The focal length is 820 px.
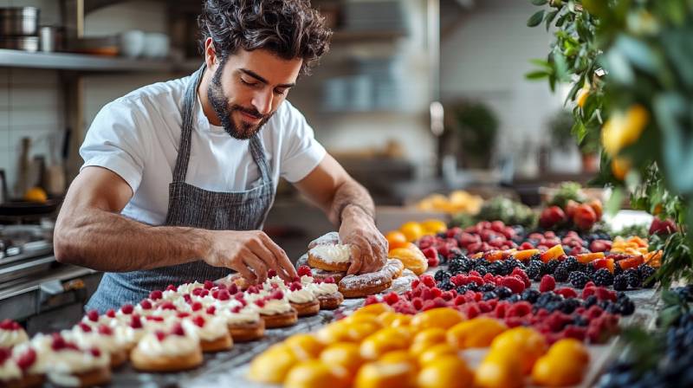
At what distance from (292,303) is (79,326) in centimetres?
66

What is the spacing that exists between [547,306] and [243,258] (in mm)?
953

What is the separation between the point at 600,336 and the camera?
217cm

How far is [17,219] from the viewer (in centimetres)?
447

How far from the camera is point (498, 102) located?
10750mm

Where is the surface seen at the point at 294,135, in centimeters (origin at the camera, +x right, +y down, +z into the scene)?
(-24, -27, 385)

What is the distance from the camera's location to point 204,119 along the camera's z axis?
11.2 feet

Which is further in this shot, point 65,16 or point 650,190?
point 65,16

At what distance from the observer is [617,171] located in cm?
204

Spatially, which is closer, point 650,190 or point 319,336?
point 319,336

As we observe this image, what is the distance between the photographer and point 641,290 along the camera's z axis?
2.82 metres

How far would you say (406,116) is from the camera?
8055mm

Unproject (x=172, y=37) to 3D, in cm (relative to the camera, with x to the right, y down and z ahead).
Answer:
(-142, -128, 670)

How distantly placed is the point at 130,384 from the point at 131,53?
3.63m

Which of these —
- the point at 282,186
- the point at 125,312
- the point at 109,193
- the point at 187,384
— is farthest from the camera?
the point at 282,186

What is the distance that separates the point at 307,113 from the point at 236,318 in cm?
550

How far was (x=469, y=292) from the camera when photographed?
264 centimetres

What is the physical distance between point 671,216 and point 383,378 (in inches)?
54.5

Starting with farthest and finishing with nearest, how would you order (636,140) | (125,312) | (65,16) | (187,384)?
1. (65,16)
2. (125,312)
3. (187,384)
4. (636,140)

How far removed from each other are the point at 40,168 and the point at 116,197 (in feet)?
7.32

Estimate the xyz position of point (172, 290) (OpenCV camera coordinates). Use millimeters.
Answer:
(-570, 317, 2693)

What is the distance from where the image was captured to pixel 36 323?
4055mm

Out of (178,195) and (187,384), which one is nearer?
(187,384)
